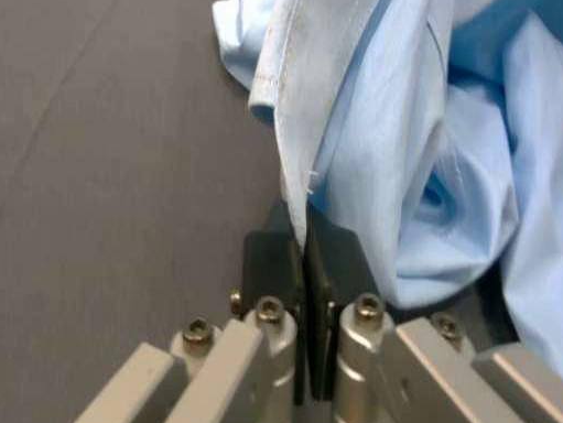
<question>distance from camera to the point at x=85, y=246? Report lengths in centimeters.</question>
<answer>About 15.0 centimeters.</answer>
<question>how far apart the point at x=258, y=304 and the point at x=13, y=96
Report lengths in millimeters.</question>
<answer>Best guess: 194 millimeters.</answer>
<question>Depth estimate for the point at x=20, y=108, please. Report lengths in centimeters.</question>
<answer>That's 19.3 centimeters.</answer>
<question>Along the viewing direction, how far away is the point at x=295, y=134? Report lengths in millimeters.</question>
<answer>It's 117 millimeters away.</answer>
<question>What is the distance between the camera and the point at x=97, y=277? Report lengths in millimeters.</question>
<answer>143 millimeters, roughly.</answer>
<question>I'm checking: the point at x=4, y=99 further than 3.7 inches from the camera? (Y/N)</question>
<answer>Y.</answer>
